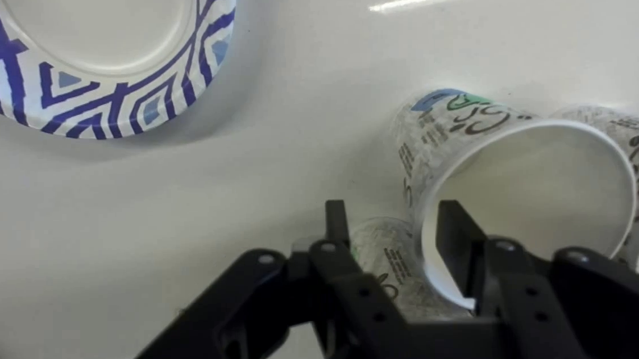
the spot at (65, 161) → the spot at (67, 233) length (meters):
0.05
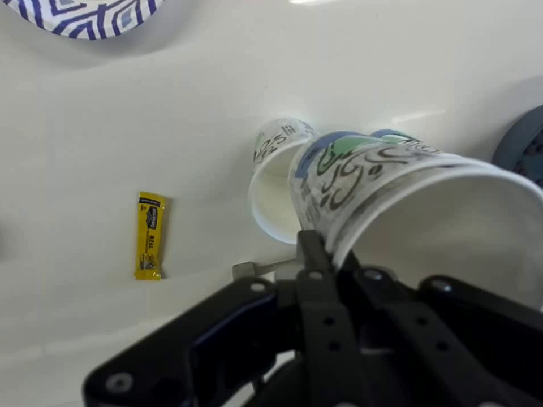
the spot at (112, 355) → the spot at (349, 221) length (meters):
0.47
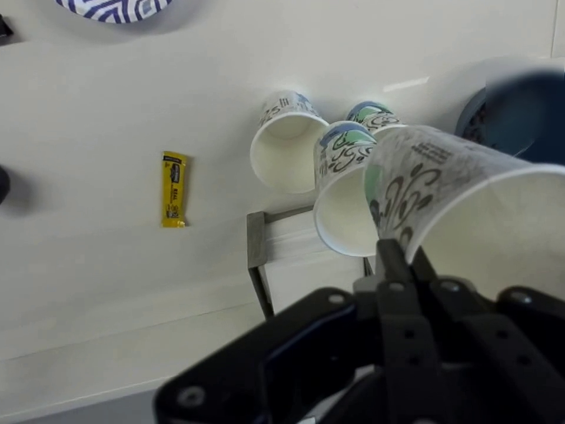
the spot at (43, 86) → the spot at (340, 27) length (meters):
0.32
